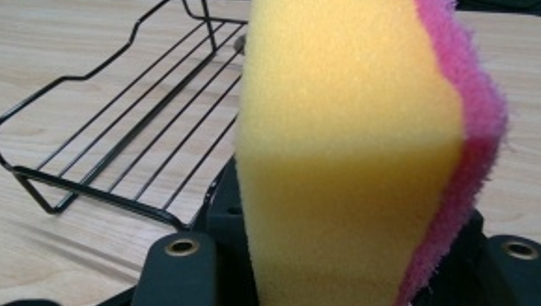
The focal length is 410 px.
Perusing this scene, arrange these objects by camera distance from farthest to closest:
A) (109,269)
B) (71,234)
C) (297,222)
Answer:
(71,234) > (109,269) > (297,222)

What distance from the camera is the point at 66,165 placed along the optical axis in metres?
0.288

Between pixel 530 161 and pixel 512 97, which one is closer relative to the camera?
pixel 530 161

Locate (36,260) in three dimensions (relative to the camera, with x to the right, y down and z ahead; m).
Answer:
(-0.131, 0.060, 0.231)

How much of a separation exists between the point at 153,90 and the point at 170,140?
0.070 meters

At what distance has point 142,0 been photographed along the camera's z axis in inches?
19.03

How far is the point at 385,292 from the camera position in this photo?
61 millimetres

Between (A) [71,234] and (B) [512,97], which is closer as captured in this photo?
(A) [71,234]

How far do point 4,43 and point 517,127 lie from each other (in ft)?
1.601

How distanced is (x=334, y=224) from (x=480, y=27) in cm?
37.1

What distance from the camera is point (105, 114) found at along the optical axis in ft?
1.071

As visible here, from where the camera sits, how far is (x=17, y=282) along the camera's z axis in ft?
0.729

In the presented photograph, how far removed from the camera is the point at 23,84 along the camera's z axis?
37.7 centimetres

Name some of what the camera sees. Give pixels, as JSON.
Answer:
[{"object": "black wire basket", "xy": [124, 133]}]

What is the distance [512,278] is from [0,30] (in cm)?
55.0

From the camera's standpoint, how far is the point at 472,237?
0.074 metres

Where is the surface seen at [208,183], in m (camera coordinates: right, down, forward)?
(-0.039, 0.019, 0.257)

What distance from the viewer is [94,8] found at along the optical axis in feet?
1.590
